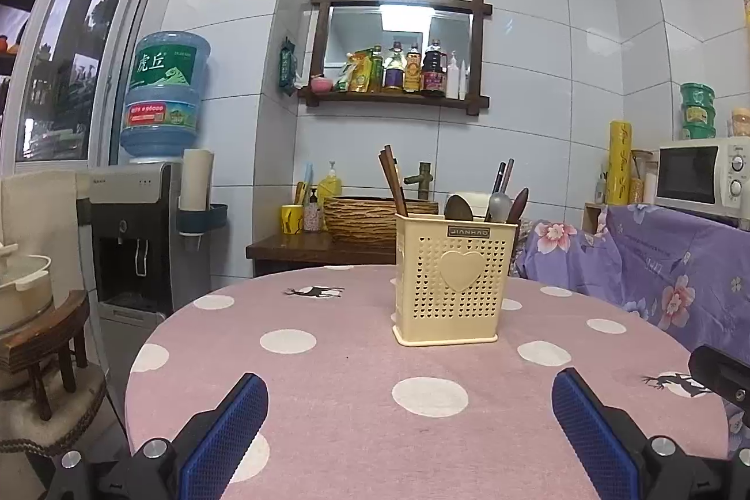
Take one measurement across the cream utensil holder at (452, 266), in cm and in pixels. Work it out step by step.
Real size ~ 13.8 cm
Opposite edges: (396, 280), (504, 282)
Apparent size = sqrt((504 - 396)**2 + (282 - 280)**2) = 108 px
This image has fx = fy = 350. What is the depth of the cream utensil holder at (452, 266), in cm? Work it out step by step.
Depth = focal length * real size / apparent size = 350 * 13.8 / 108 = 44.7 cm
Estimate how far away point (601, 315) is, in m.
0.579
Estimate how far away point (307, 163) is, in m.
1.361
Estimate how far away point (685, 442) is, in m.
0.225
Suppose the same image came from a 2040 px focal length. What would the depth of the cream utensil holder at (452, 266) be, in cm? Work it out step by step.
Depth = focal length * real size / apparent size = 2040 * 13.8 / 108 = 260.7 cm
